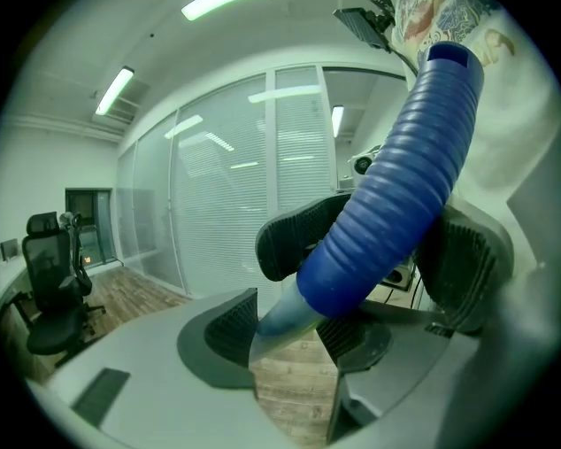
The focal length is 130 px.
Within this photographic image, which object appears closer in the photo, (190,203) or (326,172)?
(326,172)

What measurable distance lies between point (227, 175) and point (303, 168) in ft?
2.100

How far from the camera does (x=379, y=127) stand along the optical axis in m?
2.089

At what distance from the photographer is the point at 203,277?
129.1cm

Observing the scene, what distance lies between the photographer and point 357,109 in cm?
244.9

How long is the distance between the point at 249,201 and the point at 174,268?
53.70 inches

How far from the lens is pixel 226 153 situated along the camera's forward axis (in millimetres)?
1067

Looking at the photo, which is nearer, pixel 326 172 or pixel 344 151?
pixel 326 172

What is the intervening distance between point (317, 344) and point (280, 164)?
59.92 inches

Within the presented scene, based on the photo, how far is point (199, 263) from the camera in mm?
1277

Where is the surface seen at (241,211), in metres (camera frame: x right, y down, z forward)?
(-0.328, -0.110, 1.090)

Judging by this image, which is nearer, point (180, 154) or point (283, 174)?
point (283, 174)

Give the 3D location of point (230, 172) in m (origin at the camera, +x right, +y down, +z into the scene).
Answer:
(-0.432, -0.449, 1.077)

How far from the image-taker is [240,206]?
1.087 metres

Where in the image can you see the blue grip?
(395,174)

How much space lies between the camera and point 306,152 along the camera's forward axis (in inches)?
36.35

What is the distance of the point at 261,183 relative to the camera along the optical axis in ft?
3.364

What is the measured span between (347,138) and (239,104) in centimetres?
430.0
